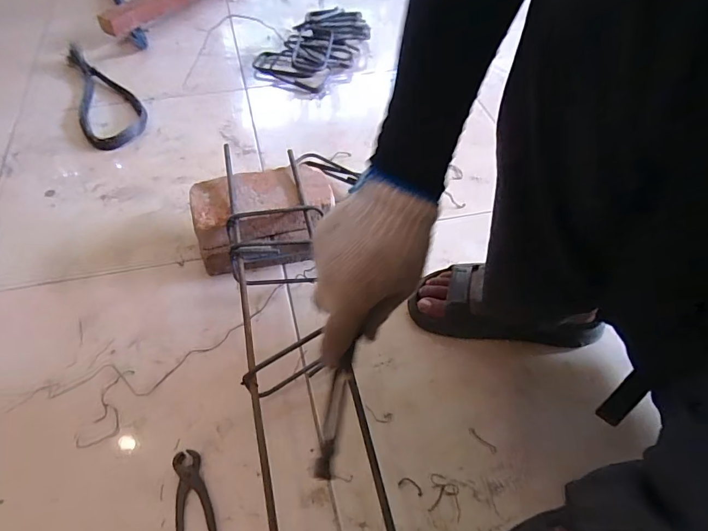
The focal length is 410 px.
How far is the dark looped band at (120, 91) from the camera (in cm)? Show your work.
Opposite edges: (67, 53), (144, 130)
Real size ~ 24.6 cm
Size in the image = sqrt((144 - 67)**2 + (130 - 53)**2) = 109 px
Distance from the camera = focal length * real size / size in the image = 410 * 24.6 / 109 = 92.5 cm
